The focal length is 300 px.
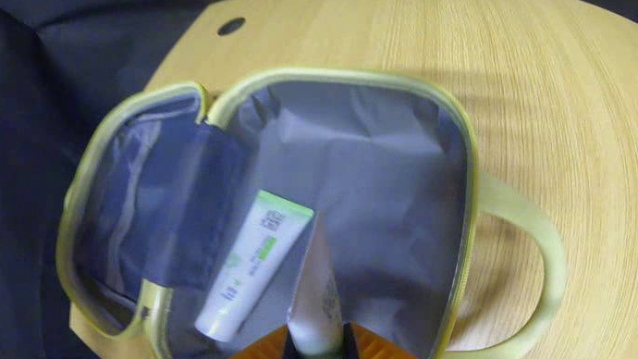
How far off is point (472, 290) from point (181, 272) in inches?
9.62

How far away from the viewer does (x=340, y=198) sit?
0.260m

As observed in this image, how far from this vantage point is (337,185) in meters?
0.265

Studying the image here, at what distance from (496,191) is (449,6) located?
1.046 ft

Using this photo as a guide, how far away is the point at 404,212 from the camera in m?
0.236

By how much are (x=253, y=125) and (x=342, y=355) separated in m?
0.252

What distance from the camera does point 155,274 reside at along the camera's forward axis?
0.202 meters

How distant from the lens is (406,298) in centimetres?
20.5

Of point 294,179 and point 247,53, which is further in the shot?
point 247,53

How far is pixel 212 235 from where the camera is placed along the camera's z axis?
254mm

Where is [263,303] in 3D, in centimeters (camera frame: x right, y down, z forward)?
(-4.8, 12.3, 23.8)

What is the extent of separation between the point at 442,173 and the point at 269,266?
0.171 m

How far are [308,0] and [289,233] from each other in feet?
1.355

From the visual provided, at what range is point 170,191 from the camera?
240 millimetres

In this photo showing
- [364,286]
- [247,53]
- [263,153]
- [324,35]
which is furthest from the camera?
[247,53]

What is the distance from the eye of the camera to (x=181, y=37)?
0.520 meters

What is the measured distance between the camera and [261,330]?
0.746 ft

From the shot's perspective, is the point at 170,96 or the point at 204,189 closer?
the point at 204,189

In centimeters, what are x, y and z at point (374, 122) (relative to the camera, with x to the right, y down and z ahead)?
(4.9, -5.8, 25.7)

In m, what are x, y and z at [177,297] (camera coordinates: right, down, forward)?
(-0.119, 0.109, 0.209)

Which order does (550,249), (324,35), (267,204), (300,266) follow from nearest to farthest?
(550,249)
(300,266)
(267,204)
(324,35)

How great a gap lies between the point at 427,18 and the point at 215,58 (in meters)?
0.320
